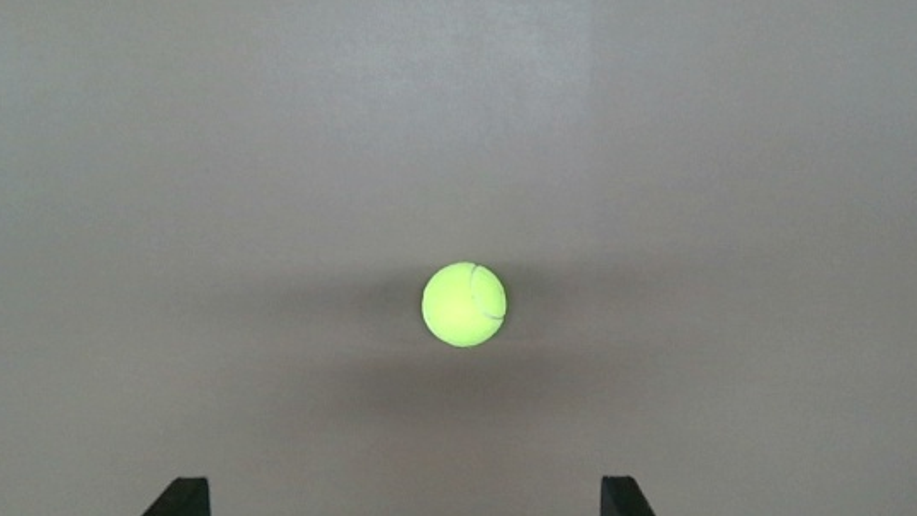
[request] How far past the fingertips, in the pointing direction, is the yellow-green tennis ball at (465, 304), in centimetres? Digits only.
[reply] 32.9
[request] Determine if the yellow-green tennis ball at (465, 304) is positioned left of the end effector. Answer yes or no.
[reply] No.
